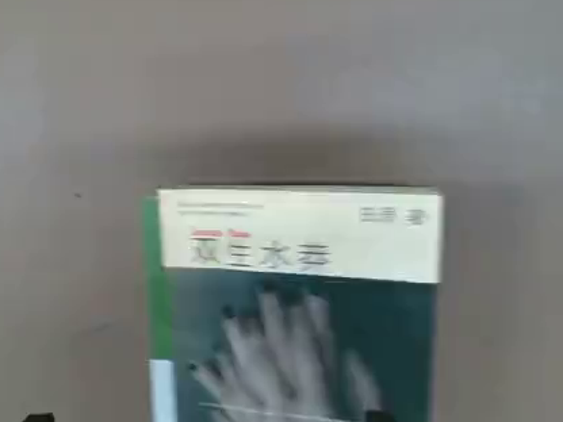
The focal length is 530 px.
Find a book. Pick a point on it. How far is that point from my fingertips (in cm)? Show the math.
Where the fingertips would meet: pixel (215, 414), depth ≈ 15.6 cm
Book: pixel (291, 292), depth ≈ 31.7 cm
Forward = object depth - fingertip depth = 31.7 - 15.6 = 16.1 cm
Right of the fingertips ≈ 3.7 cm
Down from the fingertips ≈ -1.7 cm
Distance = sqrt(forward^2 + right^2 + down^2) = sqrt(16.1^2 + 3.7^2 + (-1.7)^2) = 16.6 cm
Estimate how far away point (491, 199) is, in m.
0.33
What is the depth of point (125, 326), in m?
0.41
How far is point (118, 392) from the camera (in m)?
0.43
